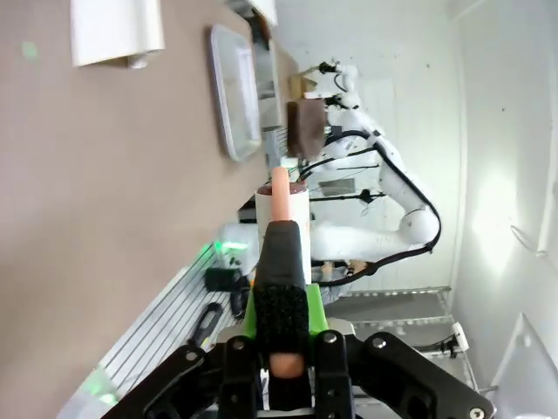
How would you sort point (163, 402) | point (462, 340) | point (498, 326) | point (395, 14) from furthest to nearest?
point (395, 14), point (498, 326), point (462, 340), point (163, 402)

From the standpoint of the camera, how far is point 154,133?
47.5 cm

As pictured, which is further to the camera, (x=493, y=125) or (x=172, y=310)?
(x=493, y=125)

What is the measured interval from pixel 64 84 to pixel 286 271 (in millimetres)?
353

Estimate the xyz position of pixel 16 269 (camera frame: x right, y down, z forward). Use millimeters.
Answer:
(-259, 42, 223)

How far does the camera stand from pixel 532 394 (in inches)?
61.87

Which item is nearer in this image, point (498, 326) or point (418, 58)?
point (498, 326)

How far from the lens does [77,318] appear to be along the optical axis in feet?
0.981

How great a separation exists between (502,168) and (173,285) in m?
2.758

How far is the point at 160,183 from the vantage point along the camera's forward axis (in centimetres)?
49.6

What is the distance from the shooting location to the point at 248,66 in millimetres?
940

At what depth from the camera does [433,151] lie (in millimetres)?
3495

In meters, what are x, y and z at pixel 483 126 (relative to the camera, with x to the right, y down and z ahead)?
(1.958, -0.985, 2.584)

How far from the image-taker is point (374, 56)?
3.345 metres

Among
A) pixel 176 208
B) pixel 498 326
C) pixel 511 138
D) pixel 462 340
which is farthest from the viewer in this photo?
pixel 498 326

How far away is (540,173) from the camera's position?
5.483 ft

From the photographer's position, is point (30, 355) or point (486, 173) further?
point (486, 173)

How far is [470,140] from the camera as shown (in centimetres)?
299.9

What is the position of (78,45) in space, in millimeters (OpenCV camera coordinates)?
(-254, -220, 282)

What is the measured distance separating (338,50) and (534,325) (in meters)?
3.575

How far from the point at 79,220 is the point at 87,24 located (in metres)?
0.244

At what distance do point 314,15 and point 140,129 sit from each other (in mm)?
3892

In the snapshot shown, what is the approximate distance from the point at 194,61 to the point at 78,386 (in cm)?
63.8
